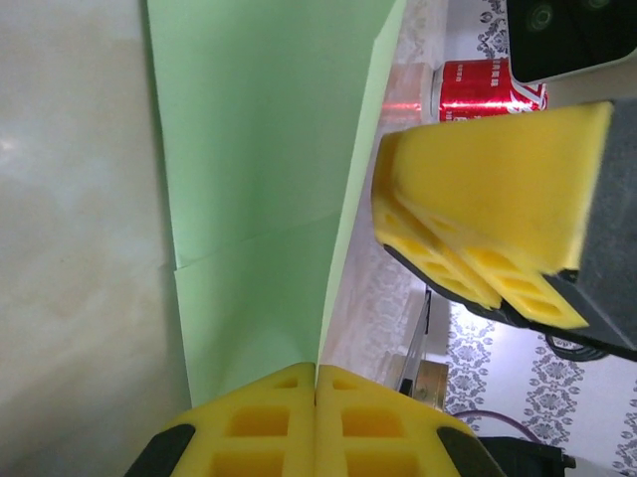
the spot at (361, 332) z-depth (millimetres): 236
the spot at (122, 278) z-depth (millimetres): 67
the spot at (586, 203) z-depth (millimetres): 72
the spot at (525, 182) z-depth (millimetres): 74
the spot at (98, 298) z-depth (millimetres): 63
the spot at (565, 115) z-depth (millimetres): 73
